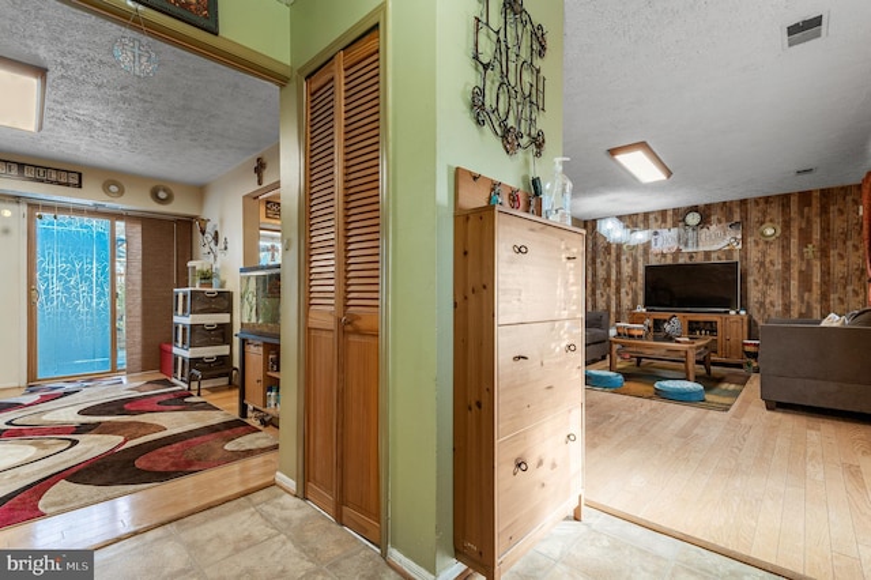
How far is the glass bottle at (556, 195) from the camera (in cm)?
193.1
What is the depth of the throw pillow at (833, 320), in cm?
371.6
